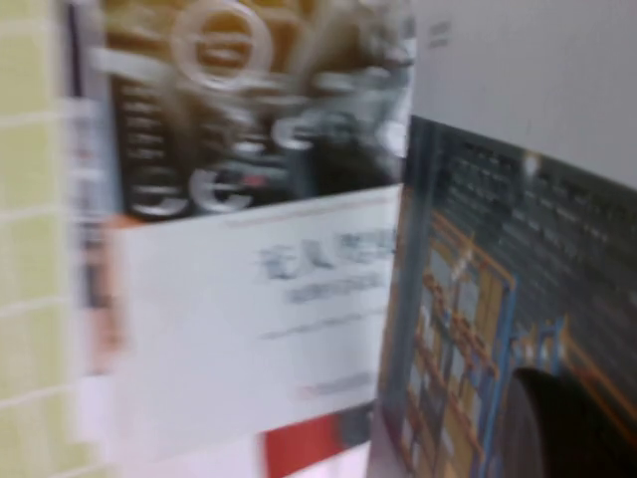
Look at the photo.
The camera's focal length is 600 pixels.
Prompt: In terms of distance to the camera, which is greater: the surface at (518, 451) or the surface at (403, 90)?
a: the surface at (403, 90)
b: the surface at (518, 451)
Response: a

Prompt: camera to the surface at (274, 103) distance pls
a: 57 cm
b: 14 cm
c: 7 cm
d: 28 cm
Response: d

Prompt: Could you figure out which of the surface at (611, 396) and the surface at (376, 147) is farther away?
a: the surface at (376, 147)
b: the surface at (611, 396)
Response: a

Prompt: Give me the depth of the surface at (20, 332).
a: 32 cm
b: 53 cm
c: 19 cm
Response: a

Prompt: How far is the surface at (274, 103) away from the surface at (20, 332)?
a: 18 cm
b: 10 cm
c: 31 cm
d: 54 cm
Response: a

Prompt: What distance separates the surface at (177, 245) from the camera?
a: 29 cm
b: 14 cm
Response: a

